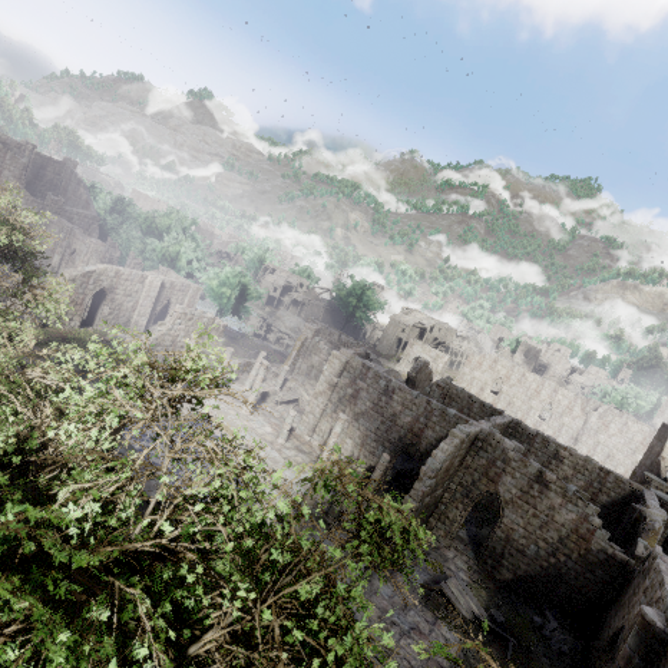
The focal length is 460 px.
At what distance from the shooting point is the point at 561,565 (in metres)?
23.1

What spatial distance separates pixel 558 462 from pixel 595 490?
2817 millimetres

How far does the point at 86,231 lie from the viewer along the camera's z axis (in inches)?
2226

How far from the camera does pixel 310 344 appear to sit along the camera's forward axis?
146ft

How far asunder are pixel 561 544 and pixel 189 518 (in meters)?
24.0

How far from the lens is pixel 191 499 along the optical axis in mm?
5331

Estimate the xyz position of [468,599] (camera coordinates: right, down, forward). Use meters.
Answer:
(6.19, 12.25, 20.74)

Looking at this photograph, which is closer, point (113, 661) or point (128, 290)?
point (113, 661)

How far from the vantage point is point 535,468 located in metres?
24.1

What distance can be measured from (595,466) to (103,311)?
4072 centimetres

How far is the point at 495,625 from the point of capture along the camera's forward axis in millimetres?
20563

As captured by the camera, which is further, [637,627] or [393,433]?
[393,433]

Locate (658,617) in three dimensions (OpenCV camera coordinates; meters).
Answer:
(9.60, 8.38, 13.22)

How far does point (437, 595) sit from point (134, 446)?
1607 centimetres

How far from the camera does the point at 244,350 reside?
54.0 metres

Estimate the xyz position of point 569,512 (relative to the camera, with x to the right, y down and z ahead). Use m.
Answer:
(12.12, 9.19, 23.13)

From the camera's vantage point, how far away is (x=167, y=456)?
209 inches

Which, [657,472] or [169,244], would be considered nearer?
[657,472]

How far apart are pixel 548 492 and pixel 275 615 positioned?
23.1 meters

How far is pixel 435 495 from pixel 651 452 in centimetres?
2635

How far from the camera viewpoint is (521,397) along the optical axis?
70.4 metres

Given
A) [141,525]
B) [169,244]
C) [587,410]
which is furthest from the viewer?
[587,410]

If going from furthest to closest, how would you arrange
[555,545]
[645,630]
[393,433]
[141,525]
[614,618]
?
[393,433], [555,545], [614,618], [645,630], [141,525]
